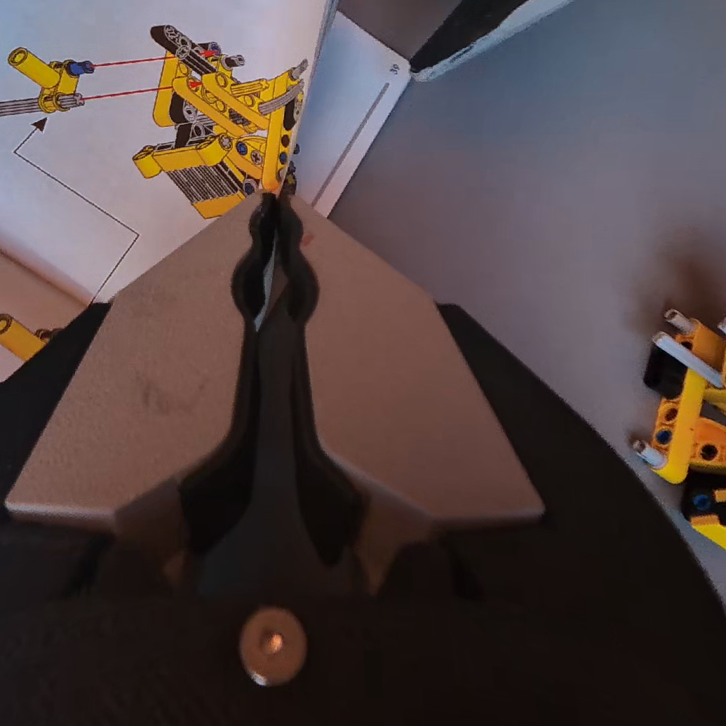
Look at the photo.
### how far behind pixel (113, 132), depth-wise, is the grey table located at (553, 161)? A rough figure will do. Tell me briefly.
72 mm, approximately.

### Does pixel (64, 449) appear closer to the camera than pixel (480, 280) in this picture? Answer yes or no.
Yes.

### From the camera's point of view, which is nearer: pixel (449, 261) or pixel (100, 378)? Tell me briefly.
Pixel (100, 378).

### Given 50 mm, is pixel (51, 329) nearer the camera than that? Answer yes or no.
No.

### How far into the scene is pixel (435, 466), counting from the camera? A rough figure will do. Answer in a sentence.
Pixel (435, 466) sits about 75 mm away.

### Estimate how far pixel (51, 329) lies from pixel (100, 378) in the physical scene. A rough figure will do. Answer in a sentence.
I'd say 54 mm.

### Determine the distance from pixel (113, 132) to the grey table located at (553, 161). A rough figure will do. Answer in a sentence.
My estimate is 149 mm.

